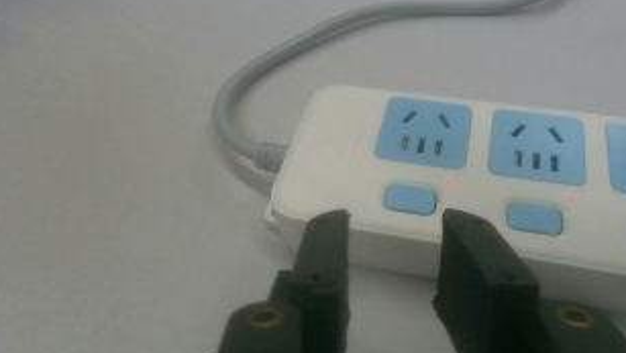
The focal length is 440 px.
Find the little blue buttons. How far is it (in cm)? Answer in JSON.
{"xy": [410, 196], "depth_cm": 15.4}
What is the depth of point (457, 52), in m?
0.244
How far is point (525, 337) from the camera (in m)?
0.074
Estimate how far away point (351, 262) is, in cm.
16.8
